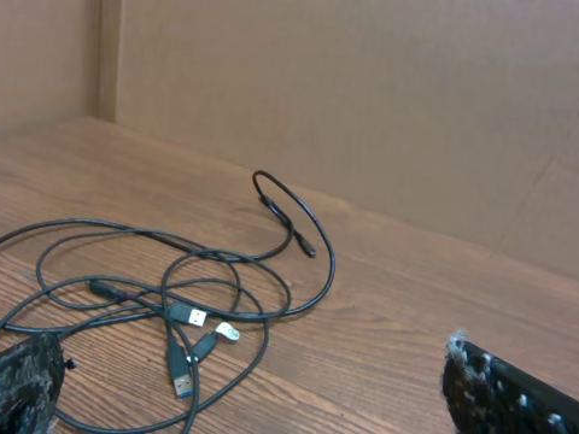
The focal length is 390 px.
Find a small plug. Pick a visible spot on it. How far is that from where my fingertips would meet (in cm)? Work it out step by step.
Where the fingertips would meet: pixel (255, 356), depth: about 9.5 cm
Small plug: pixel (183, 314), depth: about 33.1 cm
Forward = object depth - fingertip depth = 33.1 - 9.5 = 23.6 cm
Right of the fingertips: about -6.3 cm
Down from the fingertips: about 4.7 cm
Straight-line distance = sqrt(forward^2 + right^2 + down^2) = sqrt(23.6^2 + (-6.3)^2 + 4.7^2) = 24.9 cm
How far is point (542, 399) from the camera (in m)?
0.065
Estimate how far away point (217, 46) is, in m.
0.604
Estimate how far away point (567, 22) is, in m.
0.453
